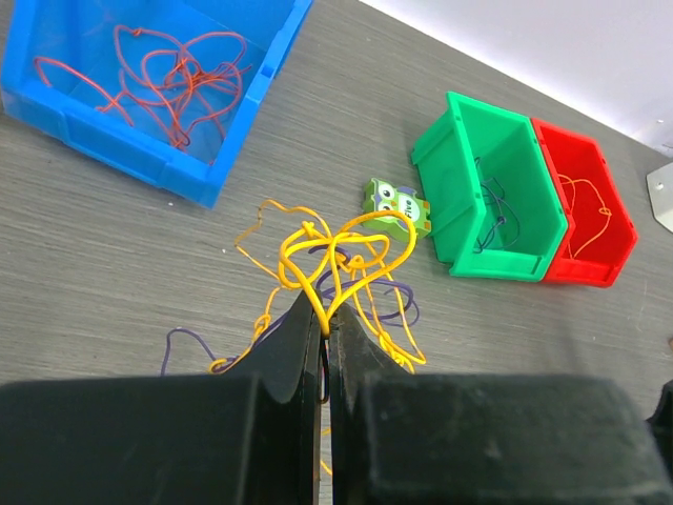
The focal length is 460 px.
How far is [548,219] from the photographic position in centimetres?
46.6

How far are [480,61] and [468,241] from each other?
15.67 inches

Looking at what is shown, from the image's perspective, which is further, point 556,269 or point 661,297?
point 661,297

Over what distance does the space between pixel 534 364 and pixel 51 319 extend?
43.1cm

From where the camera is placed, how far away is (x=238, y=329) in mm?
342

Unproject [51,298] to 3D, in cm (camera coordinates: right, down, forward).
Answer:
(-18.7, 3.0, 29.5)

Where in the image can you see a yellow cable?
(332,249)

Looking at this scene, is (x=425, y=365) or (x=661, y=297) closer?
(x=425, y=365)

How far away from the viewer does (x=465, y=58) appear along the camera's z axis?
666 mm

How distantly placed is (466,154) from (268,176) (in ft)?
0.612

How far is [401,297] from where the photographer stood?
1.392 ft

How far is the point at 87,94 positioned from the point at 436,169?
0.325m

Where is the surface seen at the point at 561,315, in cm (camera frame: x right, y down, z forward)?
(25.6, 7.1, 51.6)

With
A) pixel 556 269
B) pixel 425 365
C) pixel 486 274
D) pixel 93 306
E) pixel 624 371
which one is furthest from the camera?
pixel 624 371

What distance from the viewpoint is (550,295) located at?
1.714ft

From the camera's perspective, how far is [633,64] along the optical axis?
710 millimetres

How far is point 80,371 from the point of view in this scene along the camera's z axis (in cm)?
28.4

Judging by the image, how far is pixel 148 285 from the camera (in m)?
0.326
